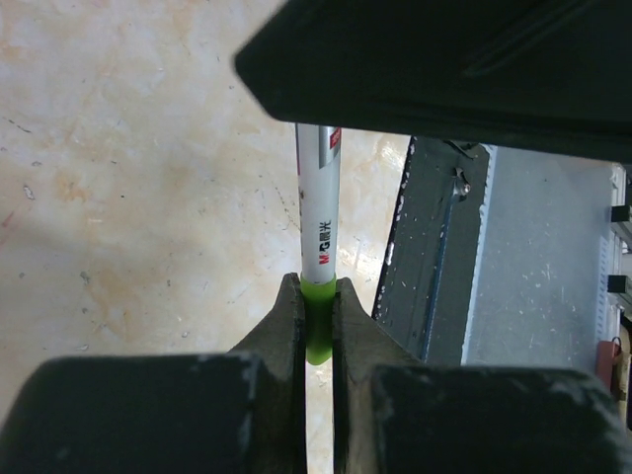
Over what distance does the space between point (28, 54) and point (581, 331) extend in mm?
665

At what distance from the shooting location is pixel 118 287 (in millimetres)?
183

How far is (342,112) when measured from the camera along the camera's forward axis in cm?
6.3

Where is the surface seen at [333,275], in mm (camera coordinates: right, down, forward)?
(4, 11, 114)

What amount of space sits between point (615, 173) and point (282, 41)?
0.866 meters

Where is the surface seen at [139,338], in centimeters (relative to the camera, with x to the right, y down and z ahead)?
(-8.9, 4.9, 18.8)

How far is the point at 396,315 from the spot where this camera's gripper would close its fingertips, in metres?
0.172

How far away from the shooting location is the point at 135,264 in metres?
0.188

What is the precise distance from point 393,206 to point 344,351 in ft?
0.798

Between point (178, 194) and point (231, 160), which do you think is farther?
point (231, 160)

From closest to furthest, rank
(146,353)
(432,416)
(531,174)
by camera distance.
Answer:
(432,416) → (146,353) → (531,174)

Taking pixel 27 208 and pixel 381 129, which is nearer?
pixel 381 129

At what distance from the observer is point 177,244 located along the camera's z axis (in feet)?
0.662

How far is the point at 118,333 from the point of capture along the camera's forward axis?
0.182 metres

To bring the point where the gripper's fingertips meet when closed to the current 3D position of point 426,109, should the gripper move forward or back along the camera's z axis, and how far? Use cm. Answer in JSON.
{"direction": "back", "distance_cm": 9.0}

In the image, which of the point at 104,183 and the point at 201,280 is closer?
the point at 104,183

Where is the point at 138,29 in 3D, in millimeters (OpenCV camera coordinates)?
(-93, -106, 195)

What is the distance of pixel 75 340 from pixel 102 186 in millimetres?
71

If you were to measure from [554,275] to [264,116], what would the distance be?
0.445 metres

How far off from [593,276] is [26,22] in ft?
2.367

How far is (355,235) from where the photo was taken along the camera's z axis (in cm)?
28.4

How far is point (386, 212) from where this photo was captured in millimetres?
307

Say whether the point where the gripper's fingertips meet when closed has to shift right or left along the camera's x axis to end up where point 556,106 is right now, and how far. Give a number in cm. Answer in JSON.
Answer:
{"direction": "right", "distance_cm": 3.4}

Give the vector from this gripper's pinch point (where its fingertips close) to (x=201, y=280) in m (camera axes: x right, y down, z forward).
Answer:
(-0.066, 0.004, 0.060)

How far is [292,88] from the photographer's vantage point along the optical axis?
0.063 m

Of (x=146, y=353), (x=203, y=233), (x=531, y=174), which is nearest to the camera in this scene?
(x=146, y=353)

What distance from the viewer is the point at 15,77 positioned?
0.162 meters
